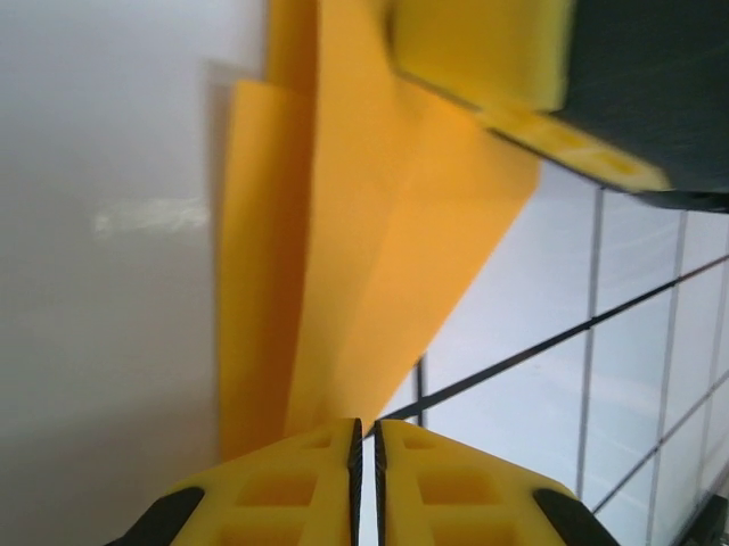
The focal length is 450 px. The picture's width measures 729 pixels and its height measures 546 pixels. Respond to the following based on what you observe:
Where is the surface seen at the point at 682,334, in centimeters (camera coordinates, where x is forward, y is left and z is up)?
(26.6, -19.1, -3.5)

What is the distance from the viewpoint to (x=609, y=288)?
7.50 inches

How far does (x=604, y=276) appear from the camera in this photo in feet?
0.609

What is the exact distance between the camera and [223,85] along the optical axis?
0.258 feet

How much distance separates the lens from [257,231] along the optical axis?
8.5 centimetres

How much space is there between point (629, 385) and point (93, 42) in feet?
0.812

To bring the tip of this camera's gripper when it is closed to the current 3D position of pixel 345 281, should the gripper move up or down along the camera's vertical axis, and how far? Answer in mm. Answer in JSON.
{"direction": "up", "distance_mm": 33}

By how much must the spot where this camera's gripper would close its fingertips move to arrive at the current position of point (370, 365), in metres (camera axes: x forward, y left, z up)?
(0.015, -0.001, 0.013)

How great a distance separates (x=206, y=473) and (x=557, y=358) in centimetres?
14.0

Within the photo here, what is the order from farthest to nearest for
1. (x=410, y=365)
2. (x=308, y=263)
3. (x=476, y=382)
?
(x=476, y=382) → (x=410, y=365) → (x=308, y=263)

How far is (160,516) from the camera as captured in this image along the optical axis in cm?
5.9

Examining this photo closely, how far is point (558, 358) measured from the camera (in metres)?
0.170

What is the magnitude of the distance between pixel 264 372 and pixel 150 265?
0.030m

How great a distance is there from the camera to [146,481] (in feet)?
0.262

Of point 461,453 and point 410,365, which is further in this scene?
point 410,365

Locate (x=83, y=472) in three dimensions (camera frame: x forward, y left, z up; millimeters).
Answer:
(73, 46, -32)

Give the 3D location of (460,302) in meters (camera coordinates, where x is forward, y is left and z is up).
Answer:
(0.128, -0.028, -0.007)

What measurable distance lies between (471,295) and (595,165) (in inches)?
1.91

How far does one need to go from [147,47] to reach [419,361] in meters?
0.092

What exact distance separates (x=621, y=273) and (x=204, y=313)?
0.182 metres

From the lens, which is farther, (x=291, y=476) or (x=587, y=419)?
(x=587, y=419)

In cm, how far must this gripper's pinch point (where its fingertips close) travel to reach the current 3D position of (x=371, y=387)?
1.8

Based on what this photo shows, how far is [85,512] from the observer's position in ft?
0.244

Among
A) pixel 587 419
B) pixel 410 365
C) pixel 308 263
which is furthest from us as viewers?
pixel 587 419

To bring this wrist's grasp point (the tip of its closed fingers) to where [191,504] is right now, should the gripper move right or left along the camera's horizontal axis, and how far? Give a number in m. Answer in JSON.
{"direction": "left", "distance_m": 0.025}

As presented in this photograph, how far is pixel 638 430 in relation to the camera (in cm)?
24.0

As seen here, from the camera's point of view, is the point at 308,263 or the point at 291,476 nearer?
the point at 291,476
